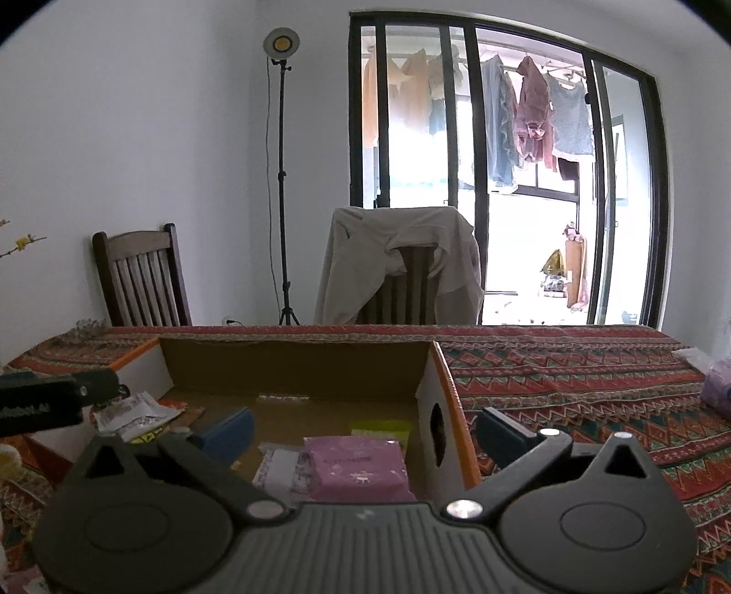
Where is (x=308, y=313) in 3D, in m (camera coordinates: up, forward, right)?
(0.091, 1.903, -0.331)

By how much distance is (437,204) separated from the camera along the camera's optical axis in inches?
76.06

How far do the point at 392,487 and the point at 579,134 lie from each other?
331.8cm

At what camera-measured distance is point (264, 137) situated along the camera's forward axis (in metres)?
1.625

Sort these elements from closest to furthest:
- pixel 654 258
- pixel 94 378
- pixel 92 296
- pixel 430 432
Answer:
1. pixel 94 378
2. pixel 430 432
3. pixel 92 296
4. pixel 654 258

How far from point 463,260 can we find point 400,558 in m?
1.077

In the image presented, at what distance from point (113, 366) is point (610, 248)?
2.556m

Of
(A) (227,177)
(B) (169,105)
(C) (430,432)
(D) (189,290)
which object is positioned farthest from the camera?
(A) (227,177)

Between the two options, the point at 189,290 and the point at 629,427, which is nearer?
the point at 629,427

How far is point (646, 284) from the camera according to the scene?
191.8 cm

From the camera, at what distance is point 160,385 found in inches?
13.99

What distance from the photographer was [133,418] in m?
0.226

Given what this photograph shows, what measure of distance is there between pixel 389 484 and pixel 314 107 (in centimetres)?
199.7

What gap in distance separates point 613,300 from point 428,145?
1.759 metres

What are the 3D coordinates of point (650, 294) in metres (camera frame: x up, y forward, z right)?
(0.274, 1.908, 2.163)

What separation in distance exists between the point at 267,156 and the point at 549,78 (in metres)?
2.491

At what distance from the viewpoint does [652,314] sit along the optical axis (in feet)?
6.387

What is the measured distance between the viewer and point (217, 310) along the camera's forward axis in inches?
58.02

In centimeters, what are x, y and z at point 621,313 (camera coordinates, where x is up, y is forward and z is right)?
(13.2, 214.4, 201.5)

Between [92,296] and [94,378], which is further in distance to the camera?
[92,296]

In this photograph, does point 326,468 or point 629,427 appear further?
point 629,427

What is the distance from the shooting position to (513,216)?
316.9cm

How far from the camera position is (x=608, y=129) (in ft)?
5.181
